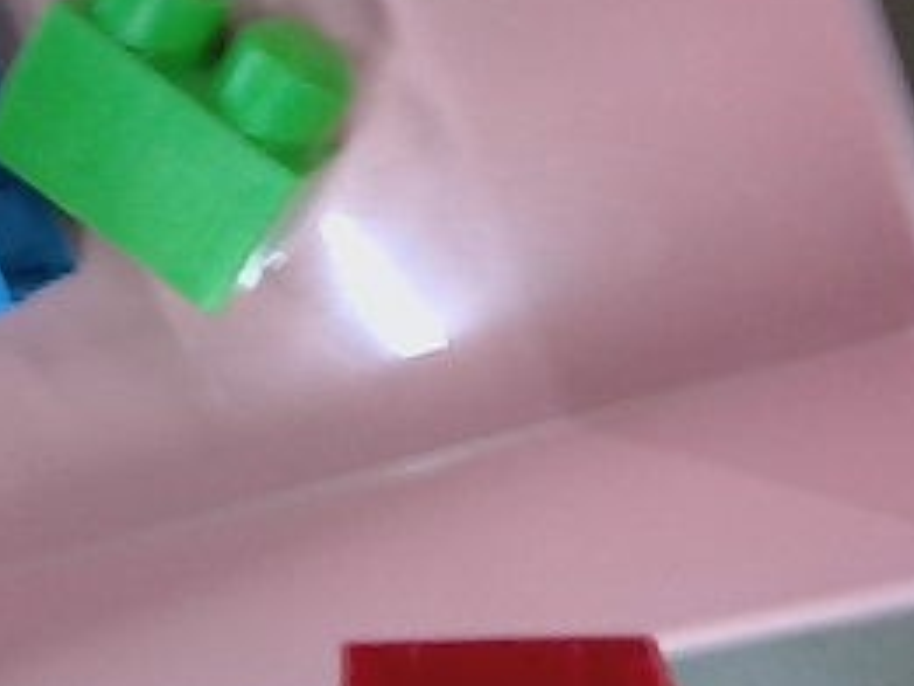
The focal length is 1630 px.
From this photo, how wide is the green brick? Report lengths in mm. approximately 64 millimeters
